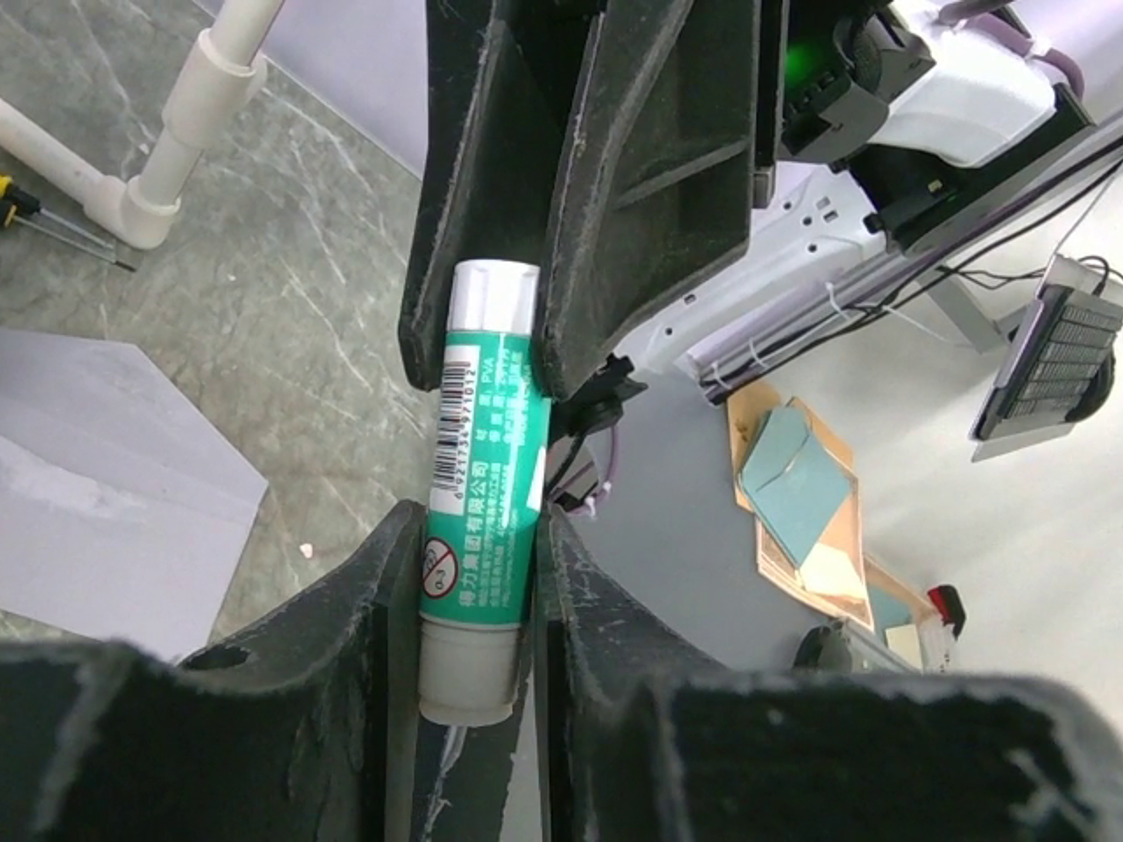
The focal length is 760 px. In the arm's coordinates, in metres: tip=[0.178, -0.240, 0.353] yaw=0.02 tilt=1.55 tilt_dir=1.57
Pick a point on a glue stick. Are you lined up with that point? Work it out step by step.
Glue stick: at (493, 407)
Where the gripper would land if lowered vertically: (99, 797)
Offset right in the picture ~ -0.016 m (measured in the arm's xy plane; from this camera angle, the point appears right of the landing spot)
Offset up in the picture ~ 0.001 m
Picture right, in the arm's axes = (cos(yaw), sin(yaw)) = (cos(0.02), sin(0.02)) = (1.000, 0.020)
Picture up, in the arm's axes = (-sin(yaw), cos(yaw)) = (-0.020, 1.000)
Move = offset right * picture right + offset up * picture up = -0.016 * (1.000, 0.020) + 0.001 * (-0.020, 1.000) = (-0.016, 0.001) m
Goal = tip + move = (0.178, -0.240) + (-0.016, 0.001) = (0.162, -0.239) m
Length of the move = sqrt((-0.016)**2 + 0.001**2) = 0.016 m
Lined up (within 0.02 m)? 0.016 < 0.02, so yes
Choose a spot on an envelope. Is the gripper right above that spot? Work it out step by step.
Envelope: at (4, 465)
Where the gripper would land if lowered vertically: (99, 797)
Offset right in the picture ~ -0.100 m
Offset up in the picture ~ 0.152 m
Picture right, in the arm's axes = (cos(yaw), sin(yaw)) = (cos(0.02), sin(0.02)) = (1.000, 0.020)
Picture up, in the arm's axes = (-sin(yaw), cos(yaw)) = (-0.020, 1.000)
Move = offset right * picture right + offset up * picture up = -0.100 * (1.000, 0.020) + 0.152 * (-0.020, 1.000) = (-0.103, 0.150) m
Goal = tip + move = (0.178, -0.240) + (-0.103, 0.150) = (0.075, -0.090) m
Length of the move = sqrt((-0.103)**2 + 0.150**2) = 0.182 m
Lined up (within 0.02 m)? 0.182 >= 0.02, so no
